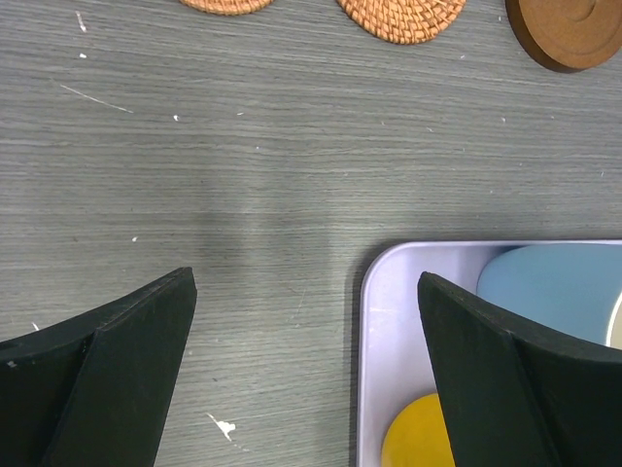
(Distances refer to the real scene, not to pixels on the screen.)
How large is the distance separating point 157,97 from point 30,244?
0.10 meters

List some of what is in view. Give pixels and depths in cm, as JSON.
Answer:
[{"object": "table", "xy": [244, 195], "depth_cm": 22.9}]

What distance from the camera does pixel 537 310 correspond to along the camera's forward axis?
210 mm

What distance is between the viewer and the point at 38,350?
0.226 feet

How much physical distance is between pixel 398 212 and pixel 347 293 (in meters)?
0.06

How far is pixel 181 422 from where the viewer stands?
22.7 cm

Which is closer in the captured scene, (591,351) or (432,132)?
(591,351)

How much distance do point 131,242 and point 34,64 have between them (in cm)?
10.4

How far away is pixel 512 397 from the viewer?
0.08 meters

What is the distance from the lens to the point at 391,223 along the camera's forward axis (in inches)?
10.03

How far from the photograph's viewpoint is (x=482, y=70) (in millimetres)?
266

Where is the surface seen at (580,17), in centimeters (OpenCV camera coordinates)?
(19.8, -15.9, 27.7)

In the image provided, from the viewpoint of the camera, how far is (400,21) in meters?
0.24

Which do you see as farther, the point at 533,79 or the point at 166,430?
the point at 533,79

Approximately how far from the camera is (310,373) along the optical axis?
24.6 centimetres

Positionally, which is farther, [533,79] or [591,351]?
[533,79]

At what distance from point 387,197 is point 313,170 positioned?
0.175 ft

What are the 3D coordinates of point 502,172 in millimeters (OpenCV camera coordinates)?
(140, -45, 276)
